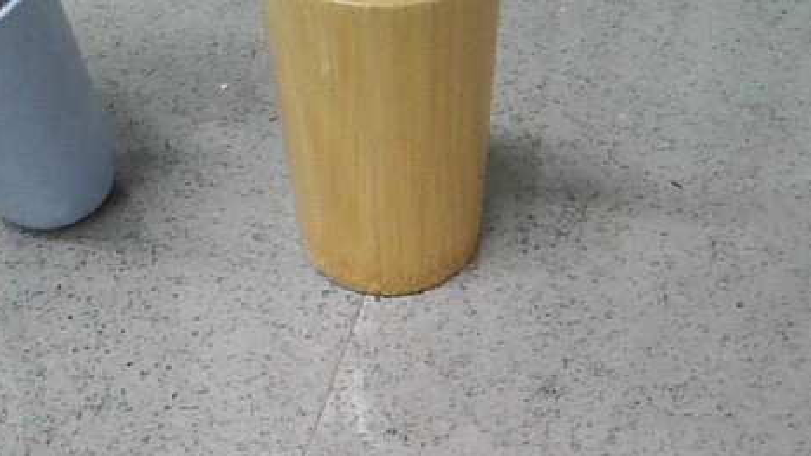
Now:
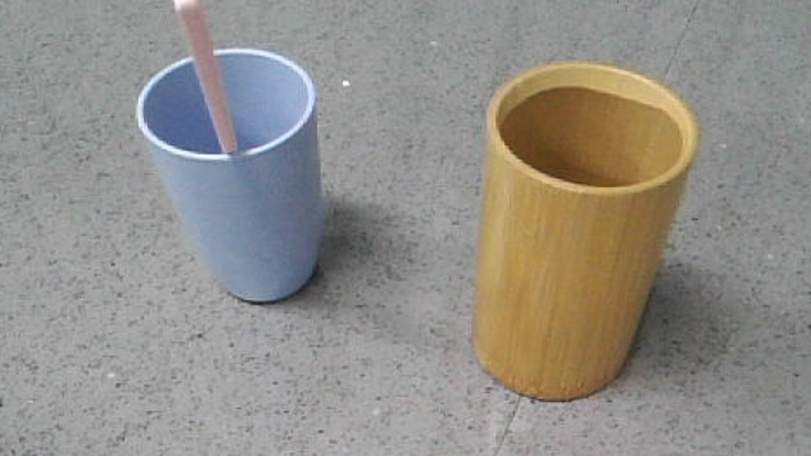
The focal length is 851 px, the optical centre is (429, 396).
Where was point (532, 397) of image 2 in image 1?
[376, 295]
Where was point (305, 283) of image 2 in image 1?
[102, 203]
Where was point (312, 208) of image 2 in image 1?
[78, 104]
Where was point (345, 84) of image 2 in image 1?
out of view
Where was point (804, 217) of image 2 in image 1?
[656, 72]
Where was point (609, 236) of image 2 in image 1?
[415, 65]
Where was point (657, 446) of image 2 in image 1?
[521, 328]
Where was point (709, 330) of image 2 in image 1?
[566, 199]
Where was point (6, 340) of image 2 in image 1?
out of view
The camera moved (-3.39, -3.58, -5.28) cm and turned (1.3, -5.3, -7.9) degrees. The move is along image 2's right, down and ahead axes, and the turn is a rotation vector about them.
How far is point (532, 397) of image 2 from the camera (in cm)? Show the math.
Match in image 1: (376, 295)
Lens distortion: small
Corrected for the turn = (376, 295) rotated by (-1.3, 5.3, 7.9) degrees = (468, 314)
Shift in y = 314 − 397 = -83 px
Pixels from centre = 314 − 396 = -82 px
Depth = (focal length × move down − pixels from centre × move ahead) / shift = (851 × (-3.58) − (-82) × (-5.28)) / (-83) = (-3046.58 − 432.96) / (-83) = -3479.54 / (-83) = 41.9 cm
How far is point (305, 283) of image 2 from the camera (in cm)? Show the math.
Match in image 1: (102, 203)
Lens distortion: small
Corrected for the turn = (102, 203) rotated by (-1.3, 5.3, 7.9) degrees = (218, 192)
Shift in y = 192 − 283 = -91 px
Pixels from centre = 192 − 396 = -204 px
Depth = (focal length × move down − pixels from centre × move ahead) / shift = (851 × (-3.58) − (-204) × (-5.28)) / (-91) = (-3046.58 − 1077.12) / (-91) = -4123.7 / (-91) = 45.3 cm
